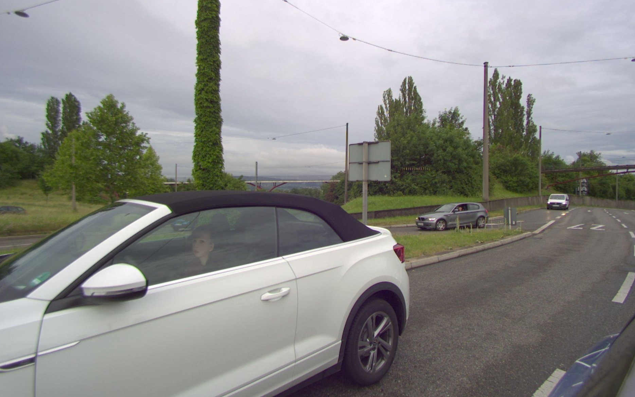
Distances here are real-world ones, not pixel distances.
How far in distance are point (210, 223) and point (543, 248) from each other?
11007 millimetres

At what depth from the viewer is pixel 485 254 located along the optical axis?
8892 millimetres

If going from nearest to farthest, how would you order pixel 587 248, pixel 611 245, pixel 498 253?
pixel 498 253 → pixel 587 248 → pixel 611 245

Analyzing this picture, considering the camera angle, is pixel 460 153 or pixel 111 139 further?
pixel 460 153

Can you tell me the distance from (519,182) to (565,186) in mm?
36438

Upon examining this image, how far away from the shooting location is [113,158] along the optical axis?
2810cm

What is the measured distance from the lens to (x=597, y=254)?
9.08m

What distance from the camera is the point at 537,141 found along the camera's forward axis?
2508 inches

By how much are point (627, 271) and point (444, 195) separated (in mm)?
23208

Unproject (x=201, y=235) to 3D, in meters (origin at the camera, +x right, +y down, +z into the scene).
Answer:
(-1.13, 0.35, 3.30)

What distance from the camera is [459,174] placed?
31.6 m

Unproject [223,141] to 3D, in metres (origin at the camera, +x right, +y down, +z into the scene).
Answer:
(-4.03, -2.33, 14.30)

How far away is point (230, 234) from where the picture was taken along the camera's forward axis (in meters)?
3.46

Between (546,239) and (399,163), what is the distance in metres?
20.9

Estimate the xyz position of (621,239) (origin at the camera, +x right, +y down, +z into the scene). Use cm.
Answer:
(1132, 145, 1257)

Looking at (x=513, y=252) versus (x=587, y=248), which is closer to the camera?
(x=513, y=252)

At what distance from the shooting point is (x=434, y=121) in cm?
4124

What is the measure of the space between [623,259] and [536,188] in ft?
186

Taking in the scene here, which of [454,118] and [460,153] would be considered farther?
[454,118]

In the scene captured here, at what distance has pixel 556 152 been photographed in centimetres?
7492

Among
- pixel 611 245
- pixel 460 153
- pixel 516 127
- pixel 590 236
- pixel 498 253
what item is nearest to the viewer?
pixel 498 253

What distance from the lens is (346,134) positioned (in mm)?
41722

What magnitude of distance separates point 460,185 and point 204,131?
25.5 m
